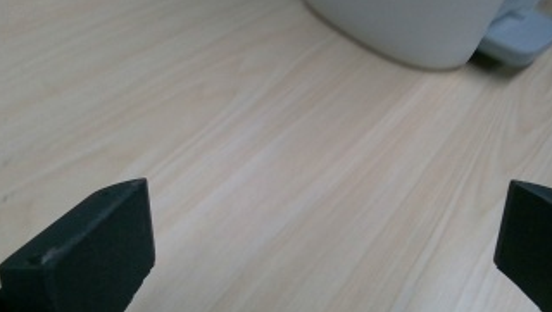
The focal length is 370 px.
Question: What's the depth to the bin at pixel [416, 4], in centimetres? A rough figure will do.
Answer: About 25 cm.

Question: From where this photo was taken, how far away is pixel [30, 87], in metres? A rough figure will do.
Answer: Maybe 0.25 m.

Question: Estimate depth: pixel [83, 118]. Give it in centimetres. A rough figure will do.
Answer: It's roughly 23 cm from the lens.

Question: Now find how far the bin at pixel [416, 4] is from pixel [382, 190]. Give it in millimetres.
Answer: Best guess: 133 mm.

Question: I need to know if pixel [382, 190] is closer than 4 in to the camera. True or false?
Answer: False.

